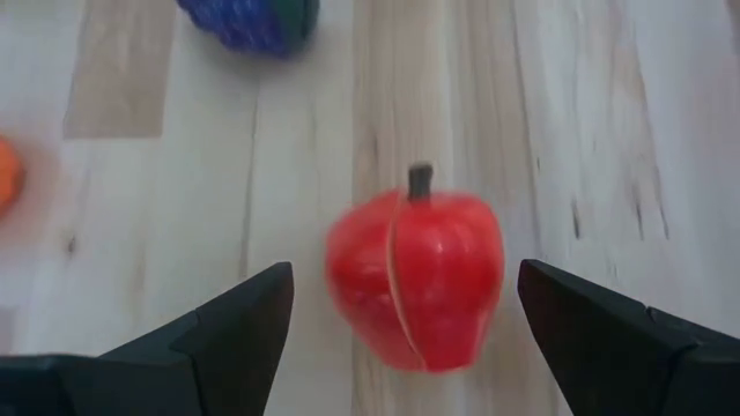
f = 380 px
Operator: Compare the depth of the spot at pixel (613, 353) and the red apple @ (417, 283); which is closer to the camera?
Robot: the spot at pixel (613, 353)
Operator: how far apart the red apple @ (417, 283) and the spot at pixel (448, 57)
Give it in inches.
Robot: about 4.7 inches
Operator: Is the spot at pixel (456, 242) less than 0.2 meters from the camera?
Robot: yes
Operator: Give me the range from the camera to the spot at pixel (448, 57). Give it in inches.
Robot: about 6.9 inches
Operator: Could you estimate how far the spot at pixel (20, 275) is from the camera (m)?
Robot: about 0.159 meters
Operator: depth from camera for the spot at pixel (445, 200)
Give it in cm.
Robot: about 11.9 centimeters
